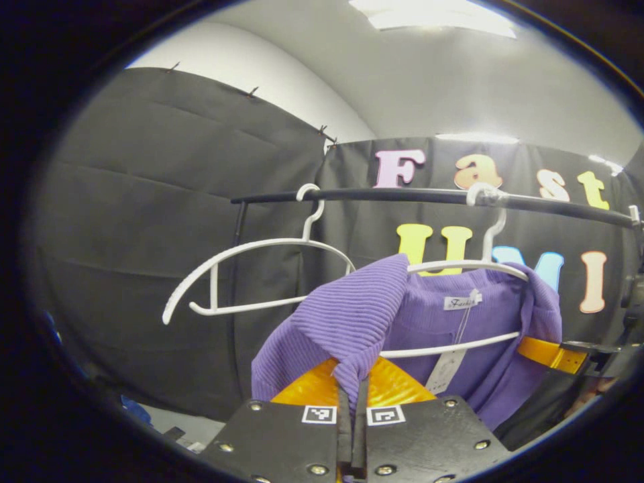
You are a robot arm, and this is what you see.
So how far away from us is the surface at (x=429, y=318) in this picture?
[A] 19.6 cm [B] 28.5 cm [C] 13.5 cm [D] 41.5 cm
A
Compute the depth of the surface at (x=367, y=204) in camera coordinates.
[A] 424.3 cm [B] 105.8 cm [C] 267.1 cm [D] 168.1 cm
B
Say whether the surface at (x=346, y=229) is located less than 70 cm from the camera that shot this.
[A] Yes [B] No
B
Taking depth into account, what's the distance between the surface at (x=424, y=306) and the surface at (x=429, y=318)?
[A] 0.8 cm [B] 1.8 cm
B
